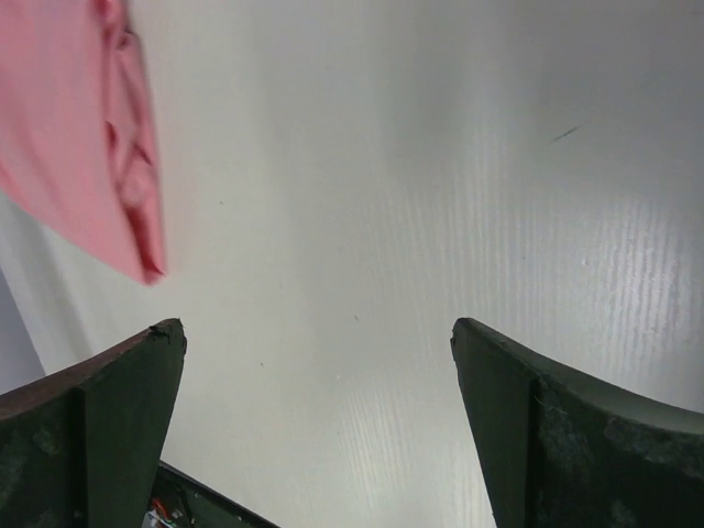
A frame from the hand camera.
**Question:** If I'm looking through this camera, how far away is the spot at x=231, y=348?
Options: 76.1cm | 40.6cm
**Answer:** 40.6cm

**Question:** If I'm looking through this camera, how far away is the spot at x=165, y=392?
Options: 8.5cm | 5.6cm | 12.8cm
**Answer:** 12.8cm

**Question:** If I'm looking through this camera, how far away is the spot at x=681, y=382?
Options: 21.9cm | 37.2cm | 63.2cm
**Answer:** 21.9cm

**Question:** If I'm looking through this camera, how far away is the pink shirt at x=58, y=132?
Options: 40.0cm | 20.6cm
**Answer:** 40.0cm

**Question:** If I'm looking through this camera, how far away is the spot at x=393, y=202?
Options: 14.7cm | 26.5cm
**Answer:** 26.5cm

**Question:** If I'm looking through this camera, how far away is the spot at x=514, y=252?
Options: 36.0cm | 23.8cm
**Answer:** 23.8cm

